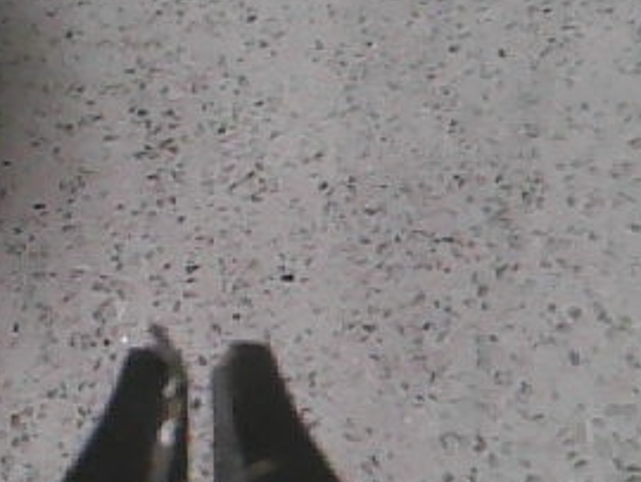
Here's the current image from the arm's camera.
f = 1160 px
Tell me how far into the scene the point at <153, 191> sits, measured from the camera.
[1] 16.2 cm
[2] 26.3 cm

[2]

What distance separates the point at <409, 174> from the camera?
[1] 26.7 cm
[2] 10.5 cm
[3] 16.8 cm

[1]

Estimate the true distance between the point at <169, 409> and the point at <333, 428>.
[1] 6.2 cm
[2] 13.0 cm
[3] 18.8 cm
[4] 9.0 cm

[2]

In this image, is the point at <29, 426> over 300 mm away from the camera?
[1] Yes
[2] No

[2]

